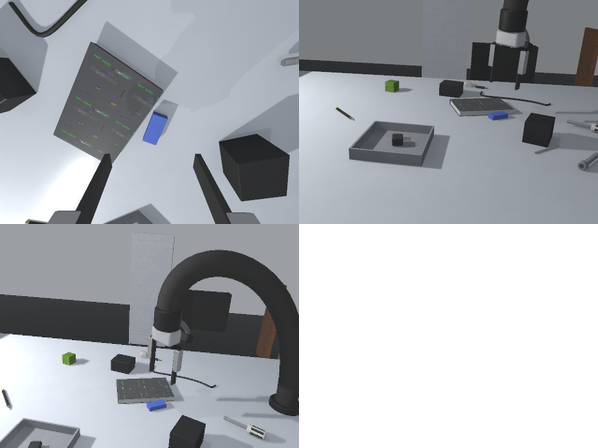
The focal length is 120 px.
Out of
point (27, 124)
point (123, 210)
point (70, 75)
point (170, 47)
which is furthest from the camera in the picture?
point (123, 210)

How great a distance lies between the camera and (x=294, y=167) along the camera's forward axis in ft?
0.700

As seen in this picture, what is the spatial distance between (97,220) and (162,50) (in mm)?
430

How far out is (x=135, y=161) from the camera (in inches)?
9.27

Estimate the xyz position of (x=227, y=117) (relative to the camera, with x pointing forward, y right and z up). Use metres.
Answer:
(0.190, 0.127, -0.008)

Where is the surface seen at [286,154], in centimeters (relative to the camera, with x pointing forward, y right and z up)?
(14.9, 17.3, -5.3)

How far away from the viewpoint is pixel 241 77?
16.9 centimetres

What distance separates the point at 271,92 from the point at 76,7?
293 mm

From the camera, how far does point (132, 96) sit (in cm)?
17.4

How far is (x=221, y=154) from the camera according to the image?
0.211 metres

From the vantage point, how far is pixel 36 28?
6.58 inches

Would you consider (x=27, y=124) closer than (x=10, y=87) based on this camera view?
No

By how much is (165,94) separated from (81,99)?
12.9cm

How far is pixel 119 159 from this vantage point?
0.775ft

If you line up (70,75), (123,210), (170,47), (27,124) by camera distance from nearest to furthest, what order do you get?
(170,47) < (70,75) < (27,124) < (123,210)

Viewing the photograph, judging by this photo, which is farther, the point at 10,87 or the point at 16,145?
the point at 16,145

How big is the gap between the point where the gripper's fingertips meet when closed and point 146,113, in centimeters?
8.1

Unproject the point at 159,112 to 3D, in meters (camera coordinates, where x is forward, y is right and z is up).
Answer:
(0.196, 0.016, 0.000)

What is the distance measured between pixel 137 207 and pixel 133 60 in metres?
0.322

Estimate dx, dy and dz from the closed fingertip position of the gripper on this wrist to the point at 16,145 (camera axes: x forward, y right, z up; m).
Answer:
(0.130, -0.276, -0.022)

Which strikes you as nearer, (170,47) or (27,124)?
(170,47)

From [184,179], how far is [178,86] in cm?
19.1

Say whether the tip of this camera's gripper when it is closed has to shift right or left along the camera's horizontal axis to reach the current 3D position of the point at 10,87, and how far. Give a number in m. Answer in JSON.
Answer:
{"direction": "left", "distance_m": 0.202}

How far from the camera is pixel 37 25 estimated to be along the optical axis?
0.166 metres

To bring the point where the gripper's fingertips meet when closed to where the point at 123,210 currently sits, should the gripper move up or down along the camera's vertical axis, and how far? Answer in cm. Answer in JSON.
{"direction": "down", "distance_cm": 19.5}

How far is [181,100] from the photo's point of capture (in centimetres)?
18.7

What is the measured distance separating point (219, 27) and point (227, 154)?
177 millimetres
